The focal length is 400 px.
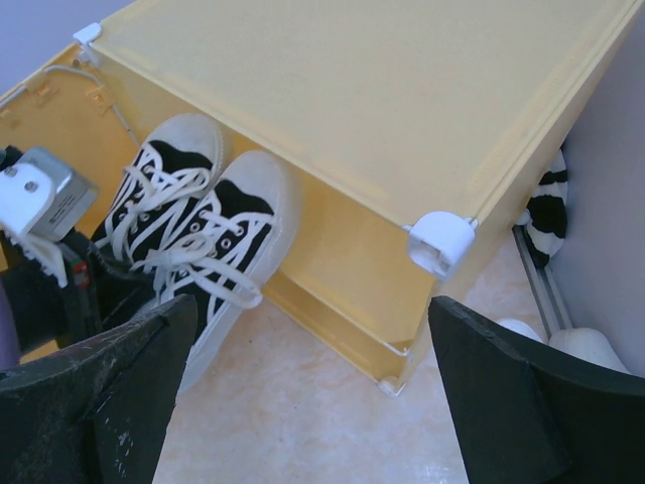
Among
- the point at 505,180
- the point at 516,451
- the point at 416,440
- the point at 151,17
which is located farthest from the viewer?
the point at 416,440

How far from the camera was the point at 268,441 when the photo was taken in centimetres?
48.0

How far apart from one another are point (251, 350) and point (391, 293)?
0.778 ft

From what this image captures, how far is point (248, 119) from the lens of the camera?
263mm

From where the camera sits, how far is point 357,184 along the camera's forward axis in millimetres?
228

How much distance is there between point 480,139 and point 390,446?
381 millimetres

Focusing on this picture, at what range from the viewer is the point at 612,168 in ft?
1.576

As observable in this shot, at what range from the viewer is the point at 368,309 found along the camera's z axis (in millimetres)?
396

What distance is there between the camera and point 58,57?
1.055 ft

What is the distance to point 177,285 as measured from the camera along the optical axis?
32.7 centimetres

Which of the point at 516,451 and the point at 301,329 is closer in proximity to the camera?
the point at 516,451

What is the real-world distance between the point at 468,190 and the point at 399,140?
0.053 meters

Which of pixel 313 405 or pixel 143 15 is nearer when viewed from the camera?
pixel 143 15

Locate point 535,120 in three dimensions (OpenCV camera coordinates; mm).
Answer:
(134, -79, 246)

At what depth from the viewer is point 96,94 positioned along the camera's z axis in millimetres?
361

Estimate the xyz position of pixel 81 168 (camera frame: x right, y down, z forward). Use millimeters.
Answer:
(-240, -76, 389)

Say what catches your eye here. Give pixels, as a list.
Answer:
- off-white shoe (569, 346)

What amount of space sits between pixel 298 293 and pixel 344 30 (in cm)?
36.1
